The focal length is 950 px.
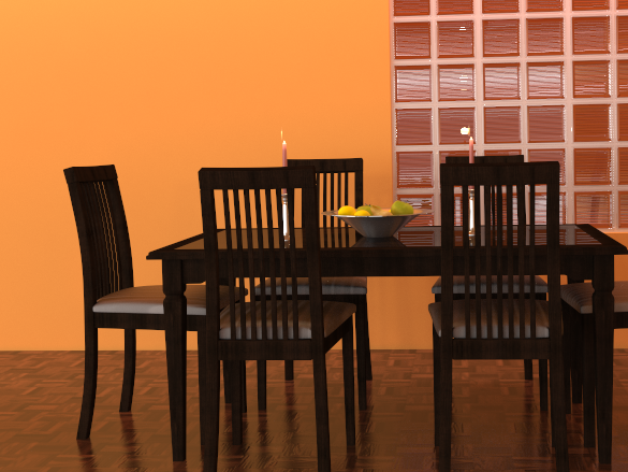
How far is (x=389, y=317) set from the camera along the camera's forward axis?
395 centimetres

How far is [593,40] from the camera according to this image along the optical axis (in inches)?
147

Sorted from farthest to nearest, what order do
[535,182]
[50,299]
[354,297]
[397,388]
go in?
[50,299], [397,388], [354,297], [535,182]

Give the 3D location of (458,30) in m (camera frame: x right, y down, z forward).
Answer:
(0.59, -0.83, 3.81)

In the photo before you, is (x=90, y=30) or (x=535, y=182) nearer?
(x=535, y=182)

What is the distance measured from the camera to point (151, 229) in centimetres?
406

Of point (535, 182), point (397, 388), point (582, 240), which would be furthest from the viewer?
point (397, 388)

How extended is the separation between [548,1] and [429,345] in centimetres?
148

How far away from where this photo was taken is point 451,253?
226cm

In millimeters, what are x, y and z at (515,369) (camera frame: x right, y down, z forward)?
(753, 497, 3541)

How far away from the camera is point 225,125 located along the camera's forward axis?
156 inches

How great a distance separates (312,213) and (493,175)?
44 centimetres

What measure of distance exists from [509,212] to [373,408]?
1102mm

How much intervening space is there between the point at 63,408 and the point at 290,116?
1450 mm

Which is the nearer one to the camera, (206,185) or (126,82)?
(206,185)

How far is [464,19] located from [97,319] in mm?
1912

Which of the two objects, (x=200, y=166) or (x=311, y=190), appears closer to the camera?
(x=311, y=190)

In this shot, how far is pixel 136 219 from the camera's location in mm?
4069

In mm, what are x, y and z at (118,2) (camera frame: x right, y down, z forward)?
(-813, -973, 3991)

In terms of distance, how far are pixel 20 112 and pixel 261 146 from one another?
1038mm

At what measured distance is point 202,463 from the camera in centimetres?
263

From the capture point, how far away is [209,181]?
7.52 ft

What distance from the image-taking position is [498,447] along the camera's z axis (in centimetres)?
265
